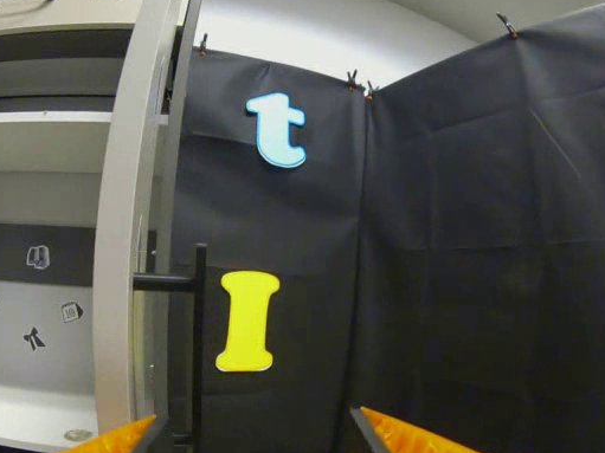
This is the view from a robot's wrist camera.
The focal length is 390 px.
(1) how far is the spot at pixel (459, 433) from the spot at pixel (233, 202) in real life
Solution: Between the spot at pixel (233, 202) and the spot at pixel (459, 433), the distance is 935 millimeters.
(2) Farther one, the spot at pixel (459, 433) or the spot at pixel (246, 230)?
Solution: Comparing how far the spot at pixel (459, 433) and the spot at pixel (246, 230) are from the camera, the farther is the spot at pixel (246, 230).
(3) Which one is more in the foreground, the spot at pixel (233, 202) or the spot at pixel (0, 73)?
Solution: Of the spot at pixel (233, 202) and the spot at pixel (0, 73), the one in front from the camera's view is the spot at pixel (0, 73).
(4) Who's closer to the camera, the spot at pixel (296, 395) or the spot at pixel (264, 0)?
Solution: Of the spot at pixel (296, 395) and the spot at pixel (264, 0), the shallower in depth is the spot at pixel (296, 395).
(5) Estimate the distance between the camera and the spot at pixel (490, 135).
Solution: From the viewpoint of this photo, the spot at pixel (490, 135) is 839 millimeters away.
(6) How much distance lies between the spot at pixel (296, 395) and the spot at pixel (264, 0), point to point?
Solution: The actual distance between the spot at pixel (296, 395) and the spot at pixel (264, 0) is close to 1724 millimeters.
